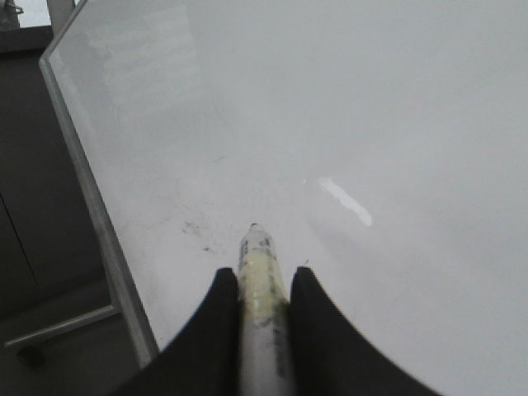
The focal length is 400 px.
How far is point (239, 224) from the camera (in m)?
0.289
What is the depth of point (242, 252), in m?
0.129
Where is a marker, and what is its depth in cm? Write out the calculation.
Location: (262, 305)
Edge pixels: (241, 310), (286, 309)
Size in the image = sqrt((286 - 241)^2 + (310 - 309)^2) = 45 px
Physical size: about 1.0 cm
Distance from the camera = focal length * physical size / size in the image = 400 * 1.0 / 45 = 8.9 cm
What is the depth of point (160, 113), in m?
0.391
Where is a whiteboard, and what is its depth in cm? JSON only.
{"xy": [330, 124], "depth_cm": 26.3}
